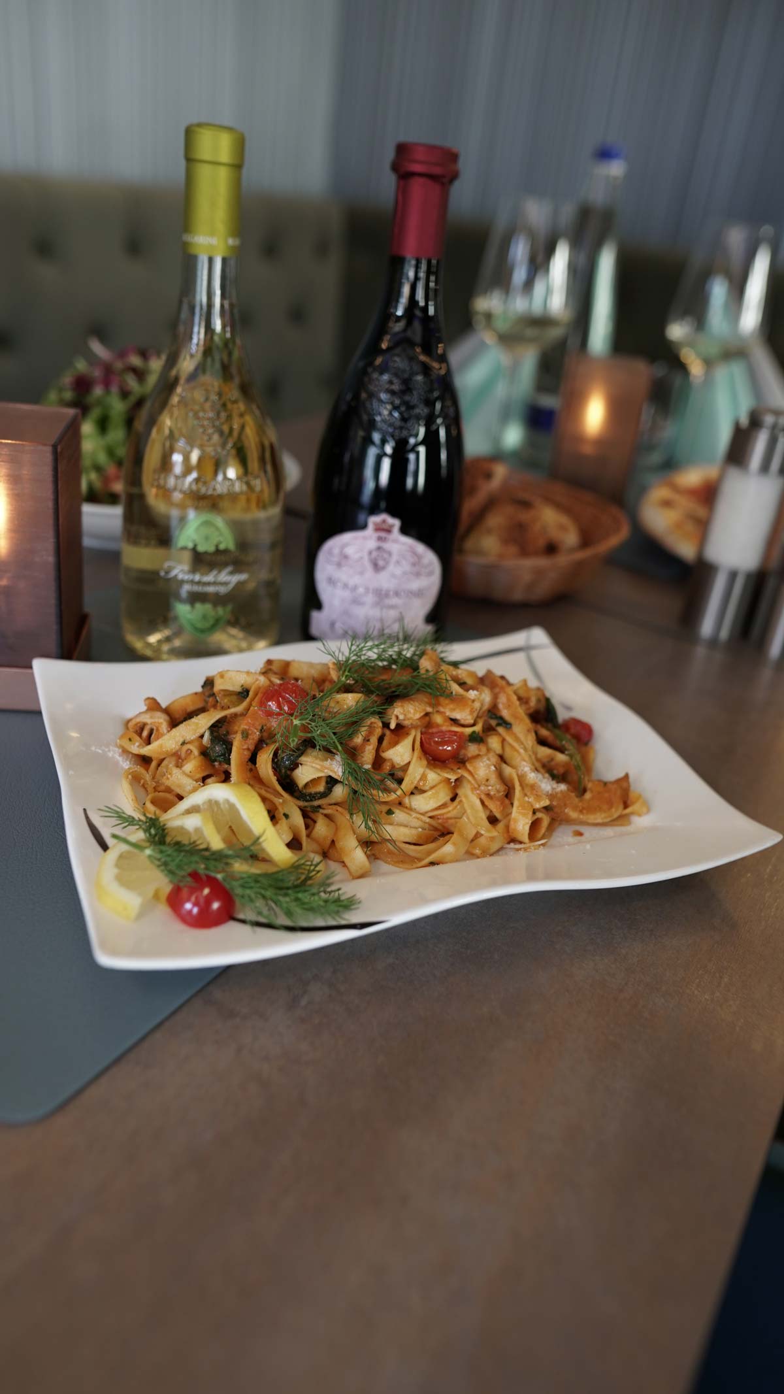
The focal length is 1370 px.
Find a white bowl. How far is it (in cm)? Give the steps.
Position in the image: (110, 515)
Opposite edges: (82, 531), (300, 467)
Span in the image = √((300 - 82)² + (531 - 467)²) = 227 px
Physical span ≈ 14.6 cm
Depth = focal length · physical span / span in the image = 1370 · 14.6 / 227 = 88.1 cm
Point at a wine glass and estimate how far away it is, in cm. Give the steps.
Position in the image: (524, 287)
Opposite edges: (499, 452), (541, 198)
Span in the image = √((541 - 499)² + (452 - 198)²) = 257 px
Physical span ≈ 21.6 cm
Depth = focal length · physical span / span in the image = 1370 · 21.6 / 257 = 115.1 cm
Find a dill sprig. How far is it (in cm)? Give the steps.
Position in the image: (240, 874)
Opposite edges: (100, 813), (345, 913)
Span in the image = √((345 - 100)² + (913 - 813)²) = 265 px
Physical span ≈ 10.7 cm
Depth = focal length · physical span / span in the image = 1370 · 10.7 / 265 = 55.3 cm
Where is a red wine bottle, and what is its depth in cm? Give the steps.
Position in the image: (394, 441)
Opposite edges: (365, 633), (432, 148)
Span in the image = √((432 - 365)² + (633 - 148)²) = 490 px
Physical span ≈ 28.4 cm
Depth = focal length · physical span / span in the image = 1370 · 28.4 / 490 = 79.4 cm
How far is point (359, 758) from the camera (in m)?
0.625
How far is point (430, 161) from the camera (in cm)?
69.4
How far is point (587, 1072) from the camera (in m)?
0.537
